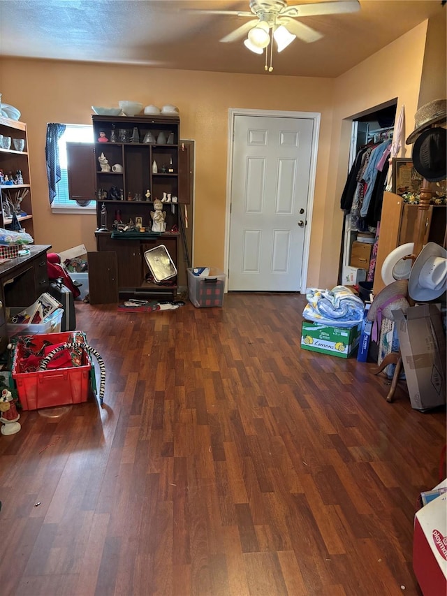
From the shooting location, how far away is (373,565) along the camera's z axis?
1.58 meters

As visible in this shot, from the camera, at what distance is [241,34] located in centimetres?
339

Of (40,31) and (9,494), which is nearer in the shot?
(9,494)

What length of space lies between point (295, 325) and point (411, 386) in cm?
167

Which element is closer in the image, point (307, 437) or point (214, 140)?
point (307, 437)

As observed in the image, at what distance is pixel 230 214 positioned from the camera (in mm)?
5191

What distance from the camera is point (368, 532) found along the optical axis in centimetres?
173

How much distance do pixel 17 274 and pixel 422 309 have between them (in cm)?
272

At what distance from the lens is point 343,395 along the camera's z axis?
9.37 feet

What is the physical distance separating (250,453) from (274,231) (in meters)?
3.54

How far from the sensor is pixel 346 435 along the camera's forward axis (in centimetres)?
239

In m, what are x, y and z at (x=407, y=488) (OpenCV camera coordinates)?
(0.87, 0.90, 1.98)

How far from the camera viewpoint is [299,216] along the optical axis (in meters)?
5.28

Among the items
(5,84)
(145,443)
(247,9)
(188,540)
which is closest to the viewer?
(188,540)

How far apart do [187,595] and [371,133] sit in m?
4.82

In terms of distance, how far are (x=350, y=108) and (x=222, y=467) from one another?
3.99 meters

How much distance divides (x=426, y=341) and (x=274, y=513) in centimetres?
151

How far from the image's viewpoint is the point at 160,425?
7.97ft

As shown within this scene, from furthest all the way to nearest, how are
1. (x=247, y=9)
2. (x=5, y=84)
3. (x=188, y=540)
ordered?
(x=5, y=84) > (x=247, y=9) > (x=188, y=540)

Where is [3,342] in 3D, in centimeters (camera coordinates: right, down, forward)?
(-140, 28, 265)

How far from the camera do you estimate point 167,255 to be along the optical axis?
4.91m

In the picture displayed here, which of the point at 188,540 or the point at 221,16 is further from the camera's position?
the point at 221,16

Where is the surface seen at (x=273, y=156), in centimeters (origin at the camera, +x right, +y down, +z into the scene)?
(61, -172, 507)
